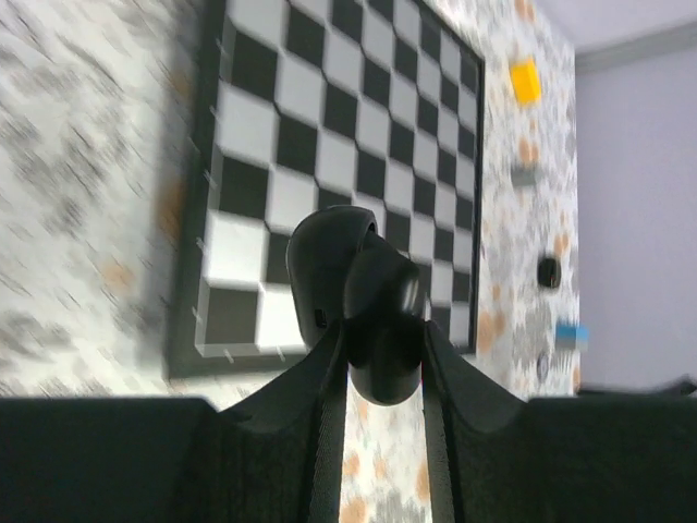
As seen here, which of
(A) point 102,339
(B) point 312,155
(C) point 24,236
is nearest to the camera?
(C) point 24,236

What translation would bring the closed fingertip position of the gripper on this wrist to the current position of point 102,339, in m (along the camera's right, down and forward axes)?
(-0.129, 0.017, 0.085)

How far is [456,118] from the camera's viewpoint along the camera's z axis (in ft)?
1.46

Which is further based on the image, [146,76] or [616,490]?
[146,76]

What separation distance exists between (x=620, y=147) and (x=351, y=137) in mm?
685

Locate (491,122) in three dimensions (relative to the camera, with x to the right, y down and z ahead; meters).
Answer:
(0.172, -0.166, 0.548)

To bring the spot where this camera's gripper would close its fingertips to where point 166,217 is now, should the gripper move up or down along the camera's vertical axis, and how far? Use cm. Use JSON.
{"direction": "up", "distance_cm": 4.4}

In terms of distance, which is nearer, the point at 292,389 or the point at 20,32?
the point at 292,389

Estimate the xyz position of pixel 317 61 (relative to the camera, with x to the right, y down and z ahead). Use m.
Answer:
(-0.020, -0.131, 0.312)

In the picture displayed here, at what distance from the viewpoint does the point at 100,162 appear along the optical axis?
23.5 cm

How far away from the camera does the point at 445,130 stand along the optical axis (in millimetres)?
429

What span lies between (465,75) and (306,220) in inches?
15.11

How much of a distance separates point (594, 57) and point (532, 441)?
0.97 metres

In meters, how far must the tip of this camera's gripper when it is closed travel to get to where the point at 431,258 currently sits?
0.26

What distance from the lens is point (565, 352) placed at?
2.406ft

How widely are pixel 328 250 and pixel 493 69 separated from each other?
1.685 feet

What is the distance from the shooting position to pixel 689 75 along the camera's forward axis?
0.73 metres

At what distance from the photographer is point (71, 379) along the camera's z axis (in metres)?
0.22

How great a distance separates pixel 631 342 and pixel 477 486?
893 millimetres

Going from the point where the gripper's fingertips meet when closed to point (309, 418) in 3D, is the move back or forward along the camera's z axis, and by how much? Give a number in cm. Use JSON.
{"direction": "back", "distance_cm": 7.6}

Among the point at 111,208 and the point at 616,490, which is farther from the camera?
the point at 111,208

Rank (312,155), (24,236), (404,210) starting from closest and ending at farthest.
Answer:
1. (24,236)
2. (312,155)
3. (404,210)

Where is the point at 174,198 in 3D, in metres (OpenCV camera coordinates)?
(-0.092, -0.033, 0.261)

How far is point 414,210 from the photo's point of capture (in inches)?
15.27

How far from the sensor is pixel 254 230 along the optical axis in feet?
0.89

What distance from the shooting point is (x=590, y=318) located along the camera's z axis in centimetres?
83.4

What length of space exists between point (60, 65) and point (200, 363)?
0.15 metres
